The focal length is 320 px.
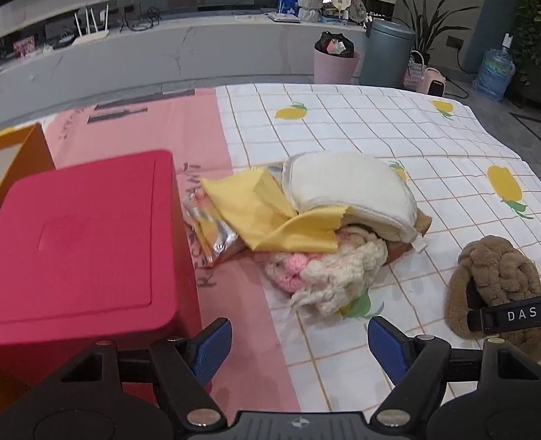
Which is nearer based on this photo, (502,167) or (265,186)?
(265,186)

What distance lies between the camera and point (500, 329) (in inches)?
7.18

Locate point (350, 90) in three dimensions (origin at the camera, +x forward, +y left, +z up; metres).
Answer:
(0.541, -0.140, 0.235)

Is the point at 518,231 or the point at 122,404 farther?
the point at 518,231

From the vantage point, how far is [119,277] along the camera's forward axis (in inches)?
4.85

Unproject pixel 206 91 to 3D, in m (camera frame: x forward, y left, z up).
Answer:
(0.498, 0.107, 0.212)

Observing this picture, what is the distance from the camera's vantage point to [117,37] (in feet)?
4.142

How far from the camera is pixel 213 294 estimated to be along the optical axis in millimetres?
251

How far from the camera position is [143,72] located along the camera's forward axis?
1.430m

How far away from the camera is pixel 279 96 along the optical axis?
49.5 cm

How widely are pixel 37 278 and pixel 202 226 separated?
169mm

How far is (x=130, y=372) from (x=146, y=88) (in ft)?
5.489

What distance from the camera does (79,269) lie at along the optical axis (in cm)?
12.4

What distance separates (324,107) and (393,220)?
0.297 meters

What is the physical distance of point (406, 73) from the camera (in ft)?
5.141

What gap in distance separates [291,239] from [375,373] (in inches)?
4.65

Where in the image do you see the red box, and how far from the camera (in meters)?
(73, 247), 0.131 meters

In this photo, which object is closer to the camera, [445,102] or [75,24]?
[445,102]
